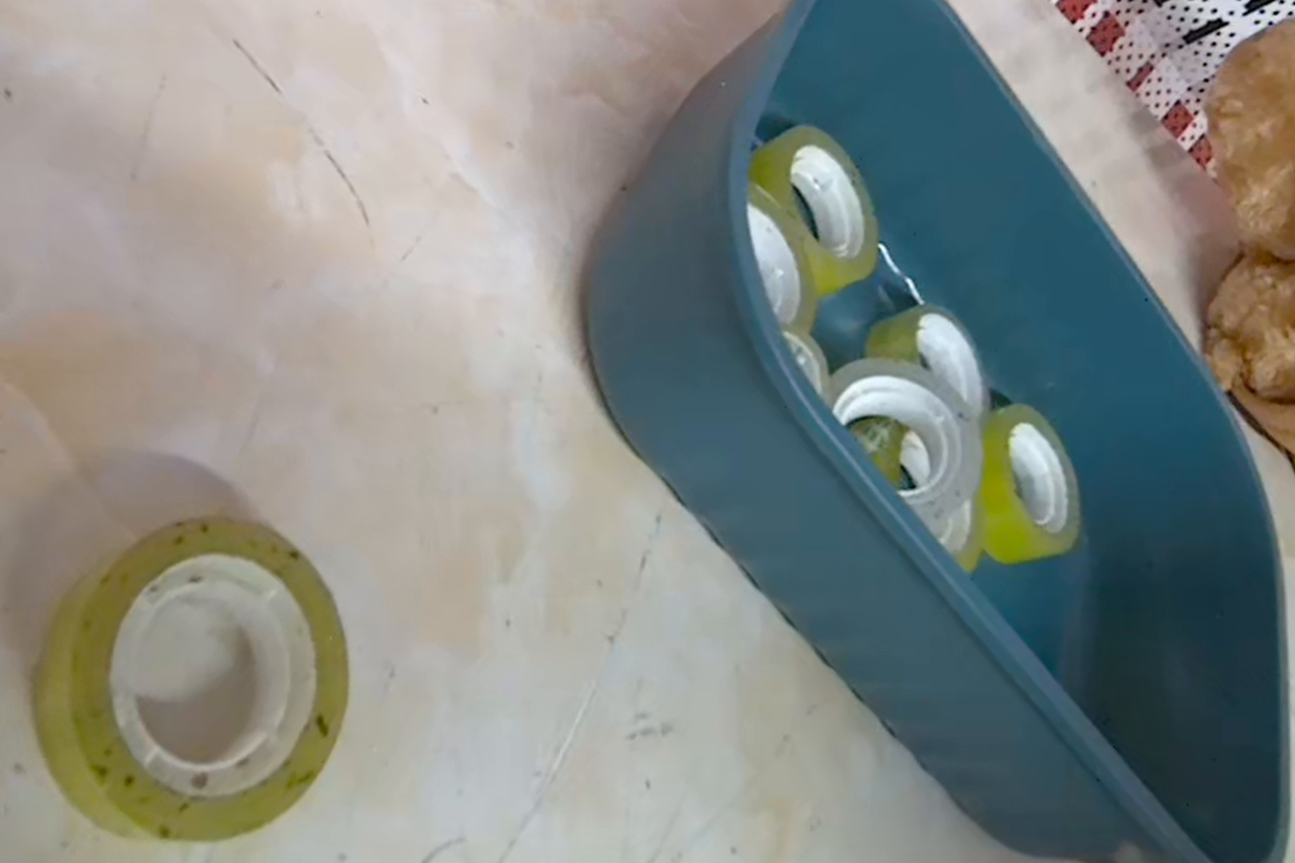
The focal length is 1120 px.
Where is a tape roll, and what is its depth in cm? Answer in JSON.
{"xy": [190, 697], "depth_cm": 19.5}
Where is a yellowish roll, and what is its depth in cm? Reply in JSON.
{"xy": [1024, 488], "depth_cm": 39.6}
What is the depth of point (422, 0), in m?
0.290
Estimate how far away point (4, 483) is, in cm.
18.8
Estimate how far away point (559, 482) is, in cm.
26.7
